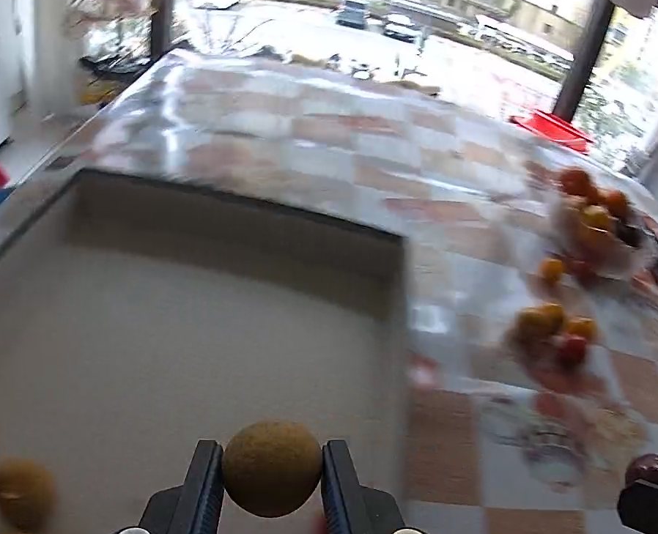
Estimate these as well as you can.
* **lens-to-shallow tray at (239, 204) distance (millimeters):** 259
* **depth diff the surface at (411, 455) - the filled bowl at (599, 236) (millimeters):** -141
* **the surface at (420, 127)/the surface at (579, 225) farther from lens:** surface at (420, 127)
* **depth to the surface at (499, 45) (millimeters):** 2887
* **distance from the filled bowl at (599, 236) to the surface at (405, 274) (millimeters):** 215
